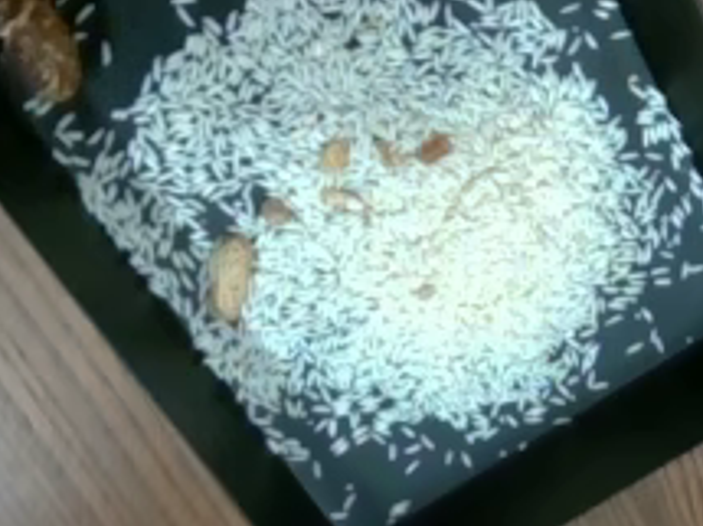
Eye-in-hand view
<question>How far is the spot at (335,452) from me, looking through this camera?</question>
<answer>Approximately 35.4 cm.</answer>
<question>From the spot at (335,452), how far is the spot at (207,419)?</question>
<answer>Approximately 4.4 cm.</answer>
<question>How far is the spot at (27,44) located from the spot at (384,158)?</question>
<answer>Approximately 10.3 cm.</answer>
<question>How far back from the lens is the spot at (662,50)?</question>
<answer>Approximately 32.1 cm.</answer>
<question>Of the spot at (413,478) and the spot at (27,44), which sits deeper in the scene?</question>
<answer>The spot at (413,478).</answer>
